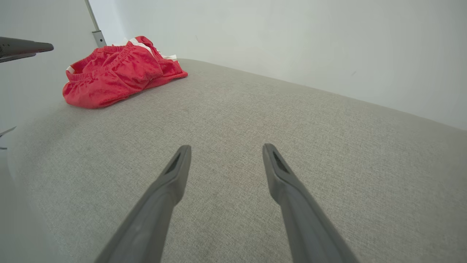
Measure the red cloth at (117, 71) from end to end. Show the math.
Real size ≈ 21.6 cm
Edge pixels: (62, 92), (160, 55)
Apparent size = √((160 - 62)² + (92 - 55)²) = 105 px
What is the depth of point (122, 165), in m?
0.230
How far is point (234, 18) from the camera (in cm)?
59.5
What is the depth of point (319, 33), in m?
0.482
